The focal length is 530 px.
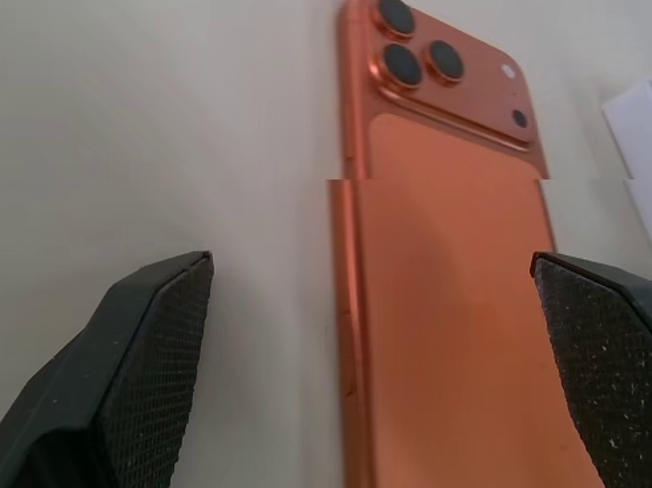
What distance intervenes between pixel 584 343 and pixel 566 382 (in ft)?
0.04

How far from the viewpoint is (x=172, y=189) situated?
0.11 meters

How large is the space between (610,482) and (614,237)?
0.14 m

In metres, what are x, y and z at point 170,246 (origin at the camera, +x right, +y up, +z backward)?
(-0.030, 0.000, -0.101)

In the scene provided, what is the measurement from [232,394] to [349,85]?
82 mm

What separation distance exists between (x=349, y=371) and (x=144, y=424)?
5.2cm

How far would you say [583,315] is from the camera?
84 mm

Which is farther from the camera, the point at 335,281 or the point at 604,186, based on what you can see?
the point at 604,186

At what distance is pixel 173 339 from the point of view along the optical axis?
80 mm

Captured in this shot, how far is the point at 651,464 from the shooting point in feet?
0.22

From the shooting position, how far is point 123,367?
0.06 metres

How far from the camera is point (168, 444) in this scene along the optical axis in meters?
0.08

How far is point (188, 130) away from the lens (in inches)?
4.45

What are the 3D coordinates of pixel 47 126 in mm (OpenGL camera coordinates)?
(-52, 22, -98)

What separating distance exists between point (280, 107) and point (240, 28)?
0.02 meters

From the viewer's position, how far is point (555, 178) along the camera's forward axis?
7.47 inches

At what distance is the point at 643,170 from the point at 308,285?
0.18 meters

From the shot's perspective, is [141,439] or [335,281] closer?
[141,439]

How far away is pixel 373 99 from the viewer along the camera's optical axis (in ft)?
0.45

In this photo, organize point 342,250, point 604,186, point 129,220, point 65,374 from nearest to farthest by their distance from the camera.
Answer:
point 65,374, point 129,220, point 342,250, point 604,186

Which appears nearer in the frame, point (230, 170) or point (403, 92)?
point (230, 170)

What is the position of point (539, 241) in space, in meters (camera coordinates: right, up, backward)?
(0.065, 0.001, -0.160)

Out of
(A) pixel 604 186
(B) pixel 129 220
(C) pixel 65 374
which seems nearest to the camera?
(C) pixel 65 374
